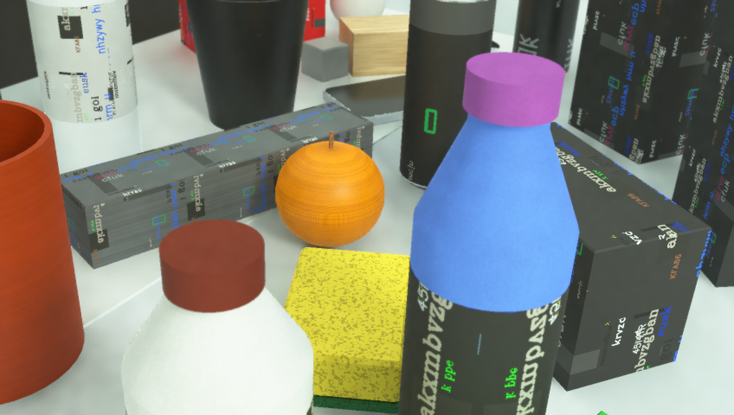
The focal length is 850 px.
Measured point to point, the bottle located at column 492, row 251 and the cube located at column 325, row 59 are 48.4 cm apart.
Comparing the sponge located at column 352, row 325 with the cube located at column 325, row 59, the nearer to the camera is the sponge.
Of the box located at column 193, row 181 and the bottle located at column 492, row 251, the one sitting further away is the box.
